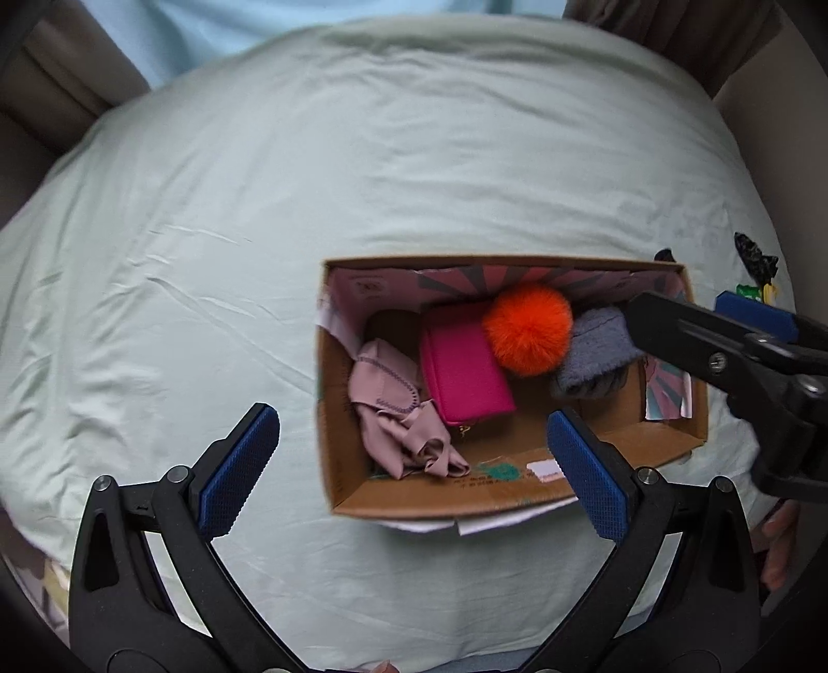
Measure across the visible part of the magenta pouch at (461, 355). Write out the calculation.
True size ≈ 9.8 cm
Endpoints: (450, 304), (476, 422)
Apparent size = sqrt((476 - 450)^2 + (422 - 304)^2) = 121 px
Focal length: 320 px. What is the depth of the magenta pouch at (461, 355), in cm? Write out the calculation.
Depth = focal length * true size / apparent size = 320 * 9.8 / 121 = 25.9 cm
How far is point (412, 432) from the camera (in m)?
0.23
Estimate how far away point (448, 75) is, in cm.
35.8
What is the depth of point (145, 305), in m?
0.30
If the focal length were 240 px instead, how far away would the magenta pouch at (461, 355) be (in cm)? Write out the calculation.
Depth = focal length * true size / apparent size = 240 * 9.8 / 121 = 19.4 cm
